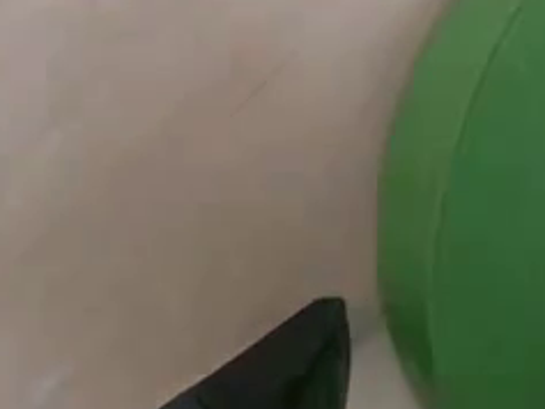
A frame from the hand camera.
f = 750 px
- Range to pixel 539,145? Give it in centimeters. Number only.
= 8.3
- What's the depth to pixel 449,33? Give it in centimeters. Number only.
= 9.5
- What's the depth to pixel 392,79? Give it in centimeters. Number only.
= 10.1
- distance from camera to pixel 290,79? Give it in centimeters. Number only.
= 10.0
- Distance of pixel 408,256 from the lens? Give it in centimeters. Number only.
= 9.2
